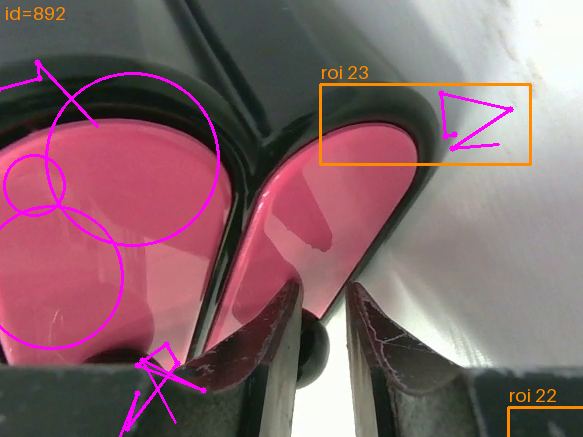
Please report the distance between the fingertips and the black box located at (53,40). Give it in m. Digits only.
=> 0.103
